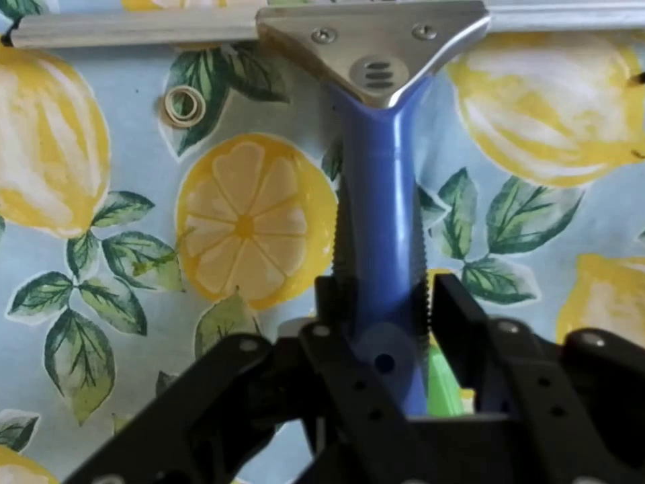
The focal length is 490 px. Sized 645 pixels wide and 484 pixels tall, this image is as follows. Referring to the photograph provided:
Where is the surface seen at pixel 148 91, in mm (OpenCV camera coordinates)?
(-76, -65, 212)

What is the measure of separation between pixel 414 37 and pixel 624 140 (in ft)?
0.37

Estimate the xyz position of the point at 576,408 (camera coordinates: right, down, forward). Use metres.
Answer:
(0.046, 0.030, 0.091)

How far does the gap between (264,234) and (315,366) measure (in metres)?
0.12

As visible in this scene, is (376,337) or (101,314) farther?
(101,314)

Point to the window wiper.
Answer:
(381, 154)

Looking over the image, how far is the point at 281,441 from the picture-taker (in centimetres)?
23.5

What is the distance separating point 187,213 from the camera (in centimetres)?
22.0

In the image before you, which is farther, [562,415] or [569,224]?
[569,224]

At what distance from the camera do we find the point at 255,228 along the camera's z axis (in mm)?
220

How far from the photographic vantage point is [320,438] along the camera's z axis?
11.0 cm

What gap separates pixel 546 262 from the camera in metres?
0.23

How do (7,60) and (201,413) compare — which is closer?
(201,413)

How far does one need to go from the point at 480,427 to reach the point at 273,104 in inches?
6.31

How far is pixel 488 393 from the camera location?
117 millimetres

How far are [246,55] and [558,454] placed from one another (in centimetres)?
18.7

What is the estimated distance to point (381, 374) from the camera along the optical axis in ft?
0.53

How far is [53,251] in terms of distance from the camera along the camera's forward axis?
0.22 metres
